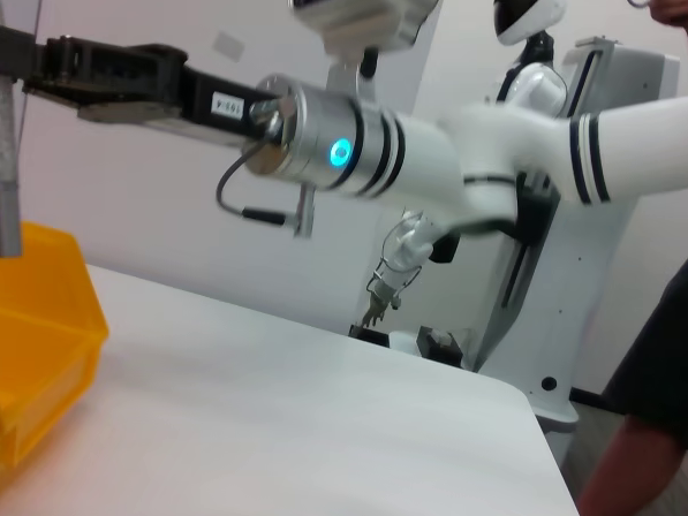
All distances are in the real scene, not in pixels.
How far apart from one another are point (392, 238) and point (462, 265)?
78.9 centimetres

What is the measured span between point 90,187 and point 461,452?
19.40 inches

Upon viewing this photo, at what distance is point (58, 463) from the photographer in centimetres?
42.7

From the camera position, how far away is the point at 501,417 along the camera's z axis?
67.0 cm

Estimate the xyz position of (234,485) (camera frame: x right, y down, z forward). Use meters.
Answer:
(-0.070, 0.146, 0.451)

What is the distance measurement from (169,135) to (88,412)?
1.205 ft

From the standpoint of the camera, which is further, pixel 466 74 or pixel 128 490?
pixel 466 74

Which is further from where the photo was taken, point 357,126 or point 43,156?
point 43,156

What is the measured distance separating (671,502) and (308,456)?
232.4cm

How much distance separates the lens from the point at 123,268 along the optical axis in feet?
2.631

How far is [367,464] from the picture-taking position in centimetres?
52.2

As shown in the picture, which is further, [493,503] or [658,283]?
[658,283]

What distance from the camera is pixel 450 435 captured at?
0.603m

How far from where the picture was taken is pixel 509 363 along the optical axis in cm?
208.2

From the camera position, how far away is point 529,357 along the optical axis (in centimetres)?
207.1

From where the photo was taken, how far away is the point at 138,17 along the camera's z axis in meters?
0.741

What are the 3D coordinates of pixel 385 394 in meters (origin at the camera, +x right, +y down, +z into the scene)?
(0.038, 0.127, 0.650)

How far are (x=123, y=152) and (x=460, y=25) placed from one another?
6.411 feet

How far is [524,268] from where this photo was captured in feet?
6.704

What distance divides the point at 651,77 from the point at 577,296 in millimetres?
619

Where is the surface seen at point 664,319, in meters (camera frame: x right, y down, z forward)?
(0.627, 0.121, 1.389)

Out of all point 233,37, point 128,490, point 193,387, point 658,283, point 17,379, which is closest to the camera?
point 128,490

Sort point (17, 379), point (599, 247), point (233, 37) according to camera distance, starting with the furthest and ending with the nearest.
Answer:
point (599, 247), point (233, 37), point (17, 379)
